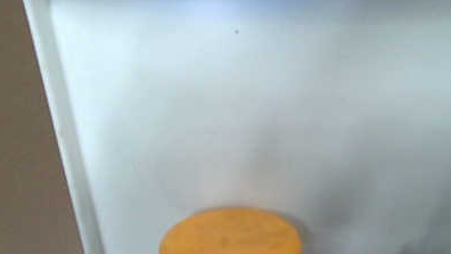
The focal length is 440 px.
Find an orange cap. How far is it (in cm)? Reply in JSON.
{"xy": [227, 251], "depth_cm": 12.2}
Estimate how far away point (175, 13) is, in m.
0.12
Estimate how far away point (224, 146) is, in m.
0.13
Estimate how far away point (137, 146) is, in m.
0.13
